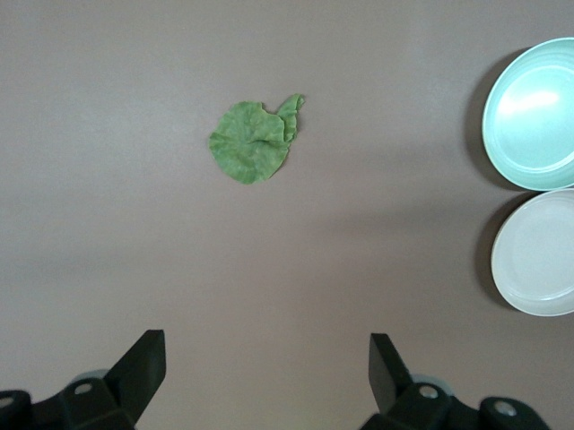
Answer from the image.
Q: How far off is the spot at pixel column 275, row 293 from the spot at pixel column 206, row 86?
[a] 198 mm [b] 320 mm [c] 517 mm
A: b
Q: camera to the spot at pixel column 159, row 96 distance pls
[a] 227 mm [b] 108 mm [c] 1005 mm [d] 478 mm
A: d
Q: How far off is the spot at pixel column 134, row 168 from the spot at pixel column 345, row 166?
[a] 81 mm [b] 589 mm [c] 157 mm [d] 304 mm
A: d
